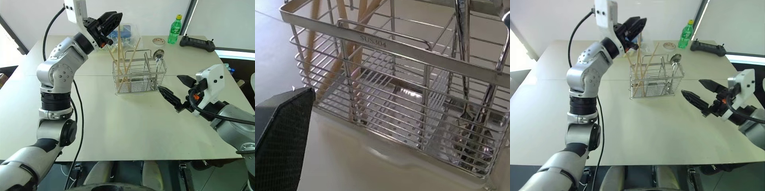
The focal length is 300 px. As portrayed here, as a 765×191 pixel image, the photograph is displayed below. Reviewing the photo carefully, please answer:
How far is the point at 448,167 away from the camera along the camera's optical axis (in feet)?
0.96

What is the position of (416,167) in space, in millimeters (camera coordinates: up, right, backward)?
(-71, 34, -300)

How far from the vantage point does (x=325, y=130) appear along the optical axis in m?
0.34

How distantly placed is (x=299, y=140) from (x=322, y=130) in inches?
10.10

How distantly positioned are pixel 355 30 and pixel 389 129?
14.3 centimetres

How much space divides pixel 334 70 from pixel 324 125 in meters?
0.07

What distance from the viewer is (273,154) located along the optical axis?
0.225 ft

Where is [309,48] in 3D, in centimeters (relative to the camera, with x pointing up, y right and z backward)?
(4.7, -7.1, -29.0)

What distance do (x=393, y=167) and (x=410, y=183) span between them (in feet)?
0.08

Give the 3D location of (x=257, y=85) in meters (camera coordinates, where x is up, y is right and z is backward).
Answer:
(0.013, -0.167, -0.393)

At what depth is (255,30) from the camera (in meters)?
0.50

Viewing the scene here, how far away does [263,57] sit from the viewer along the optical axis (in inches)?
17.39

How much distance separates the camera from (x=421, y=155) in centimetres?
30.3

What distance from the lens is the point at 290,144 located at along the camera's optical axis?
0.260ft

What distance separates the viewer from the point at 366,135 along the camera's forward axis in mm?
331

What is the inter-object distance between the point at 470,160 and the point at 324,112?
0.546ft

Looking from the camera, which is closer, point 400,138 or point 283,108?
point 283,108

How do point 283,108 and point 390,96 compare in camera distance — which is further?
point 390,96

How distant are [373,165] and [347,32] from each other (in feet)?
0.47

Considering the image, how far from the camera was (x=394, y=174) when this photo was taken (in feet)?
0.97
